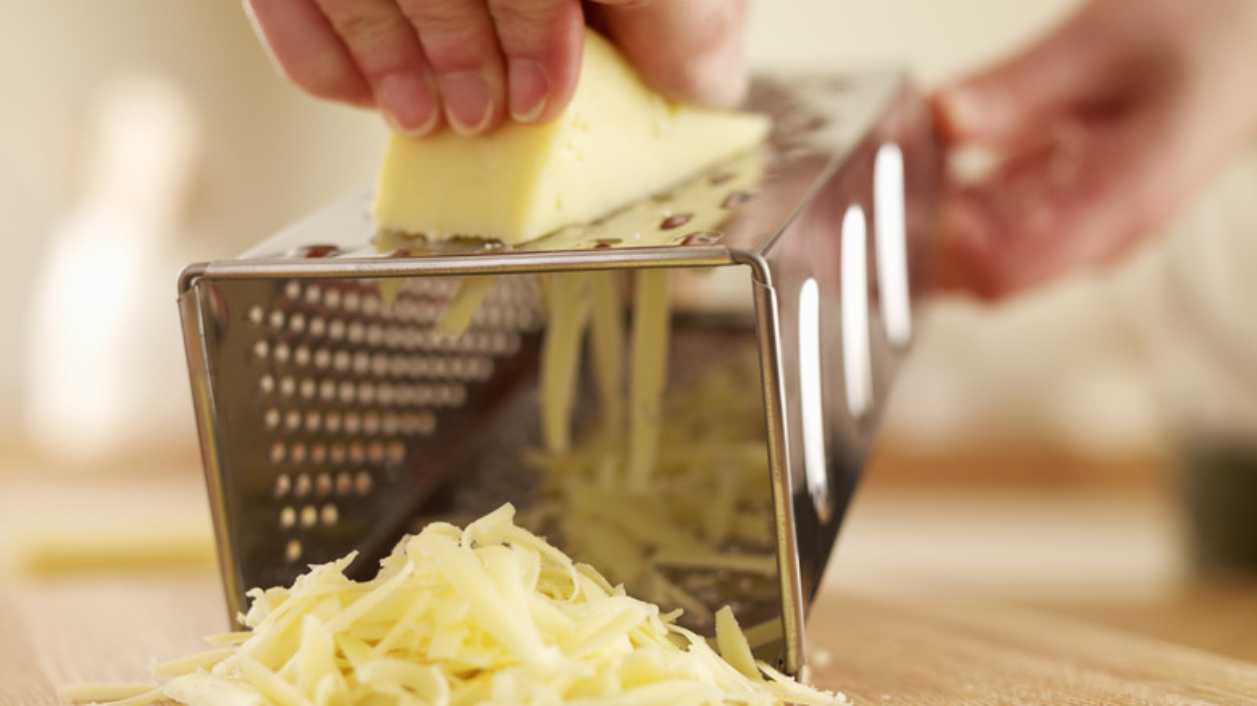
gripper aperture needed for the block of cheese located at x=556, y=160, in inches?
I'd put it at 1.4 inches.
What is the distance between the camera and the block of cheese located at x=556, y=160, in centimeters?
Depth: 35.2 centimeters.
